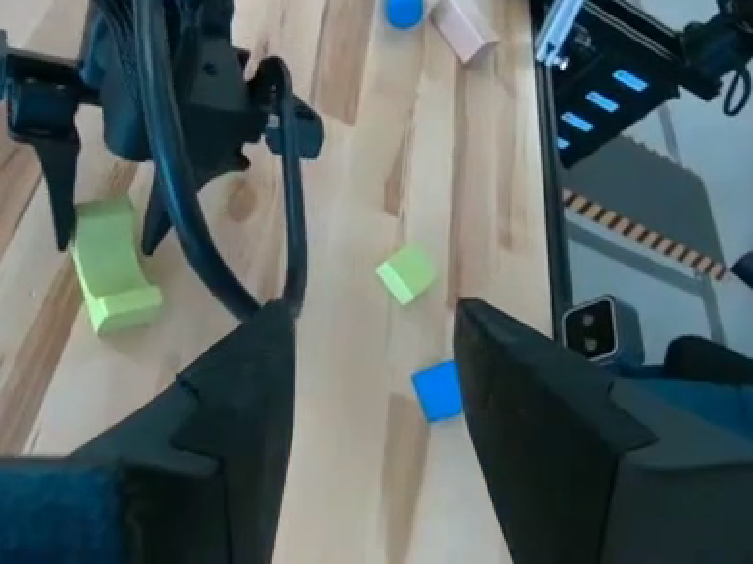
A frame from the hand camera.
**Question:** Which way does the light green block near 122,300 travel if it's shoved outward, away from the photo's middle, right or left?
**Answer:** left

**Question:** If you nudge a selection box from the light green block near 122,300 to the blue block near 435,381 on this image using arrow keys, do you press left or right?
**Answer:** right

